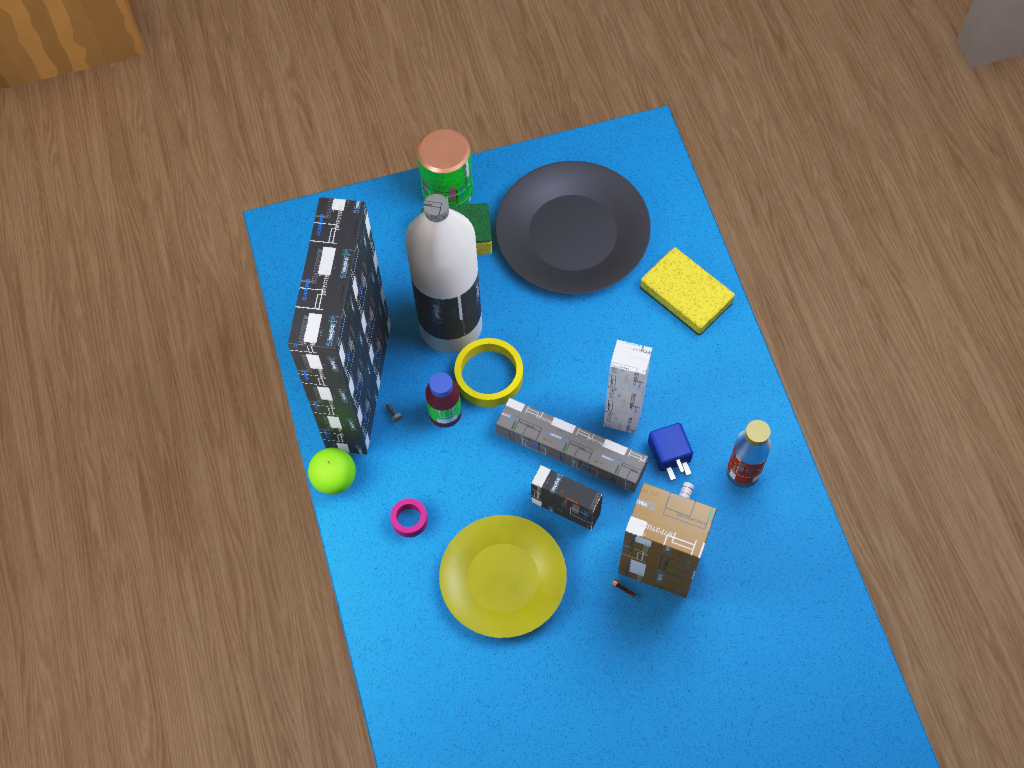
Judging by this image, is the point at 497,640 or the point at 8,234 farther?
the point at 8,234

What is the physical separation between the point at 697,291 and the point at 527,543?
1.411 ft

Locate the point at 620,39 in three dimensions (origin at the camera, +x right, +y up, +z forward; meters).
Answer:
(0.235, 0.747, 3.010)

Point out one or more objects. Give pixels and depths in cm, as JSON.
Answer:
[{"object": "can", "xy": [446, 166], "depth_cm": 192.1}, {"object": "box", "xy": [626, 386], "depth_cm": 174.0}]

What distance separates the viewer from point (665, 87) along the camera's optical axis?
295.4 centimetres

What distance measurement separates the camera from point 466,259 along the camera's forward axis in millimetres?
1719

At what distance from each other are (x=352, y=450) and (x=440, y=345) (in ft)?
0.623

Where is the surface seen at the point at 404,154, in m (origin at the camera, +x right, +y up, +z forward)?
(-0.224, 0.478, 2.894)

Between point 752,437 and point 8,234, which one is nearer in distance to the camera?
point 752,437

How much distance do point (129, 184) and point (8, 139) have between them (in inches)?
11.54

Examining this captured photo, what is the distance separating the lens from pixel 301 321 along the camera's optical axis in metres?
1.585

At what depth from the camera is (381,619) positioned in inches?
69.45

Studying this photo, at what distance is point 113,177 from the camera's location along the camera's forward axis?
288.2 centimetres

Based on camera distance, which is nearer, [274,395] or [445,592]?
[445,592]

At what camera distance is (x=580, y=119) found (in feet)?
9.591

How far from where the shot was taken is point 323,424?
178.1 centimetres

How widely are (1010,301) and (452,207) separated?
4.276 feet

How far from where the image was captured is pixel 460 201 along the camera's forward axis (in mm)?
1998
